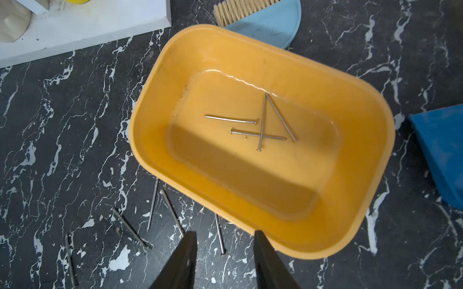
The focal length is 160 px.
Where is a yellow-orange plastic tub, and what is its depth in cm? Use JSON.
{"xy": [298, 190], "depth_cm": 20.6}
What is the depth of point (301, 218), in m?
0.199
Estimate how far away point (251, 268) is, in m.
0.210
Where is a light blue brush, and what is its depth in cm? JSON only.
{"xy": [266, 20], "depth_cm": 23.6}
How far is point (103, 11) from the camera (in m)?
0.270
